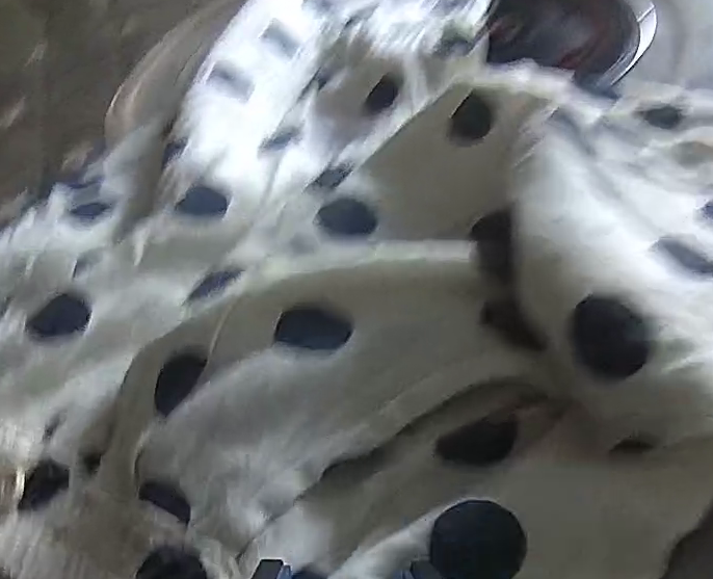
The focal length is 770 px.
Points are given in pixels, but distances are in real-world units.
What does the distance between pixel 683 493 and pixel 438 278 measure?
0.083 metres

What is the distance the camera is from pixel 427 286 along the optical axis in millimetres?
202

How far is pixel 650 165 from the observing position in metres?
0.247

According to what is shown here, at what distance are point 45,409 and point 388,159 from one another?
0.463 ft

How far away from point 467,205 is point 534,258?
0.058m

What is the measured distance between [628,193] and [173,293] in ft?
0.475

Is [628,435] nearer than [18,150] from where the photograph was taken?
Yes

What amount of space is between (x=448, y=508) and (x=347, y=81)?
0.242 m

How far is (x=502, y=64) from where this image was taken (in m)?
0.367

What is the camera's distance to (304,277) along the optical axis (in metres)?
0.206

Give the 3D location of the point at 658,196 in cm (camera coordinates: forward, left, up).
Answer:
(22.2, -9.1, 3.0)

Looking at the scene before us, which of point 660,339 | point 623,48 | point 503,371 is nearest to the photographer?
point 660,339

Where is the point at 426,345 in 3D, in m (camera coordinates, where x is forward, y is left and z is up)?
(0.196, -0.018, -0.014)

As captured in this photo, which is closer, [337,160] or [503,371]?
[503,371]

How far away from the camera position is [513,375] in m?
0.188

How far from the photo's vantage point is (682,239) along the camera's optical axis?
200mm

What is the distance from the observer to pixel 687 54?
342mm

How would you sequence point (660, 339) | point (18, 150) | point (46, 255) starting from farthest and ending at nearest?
point (18, 150), point (46, 255), point (660, 339)

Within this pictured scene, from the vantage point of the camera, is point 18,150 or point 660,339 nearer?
point 660,339

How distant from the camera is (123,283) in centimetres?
25.3

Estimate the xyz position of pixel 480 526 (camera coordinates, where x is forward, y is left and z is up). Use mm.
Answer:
(164, -28, -52)

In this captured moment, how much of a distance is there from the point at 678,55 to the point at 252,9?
0.730 ft

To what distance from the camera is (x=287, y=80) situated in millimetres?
375
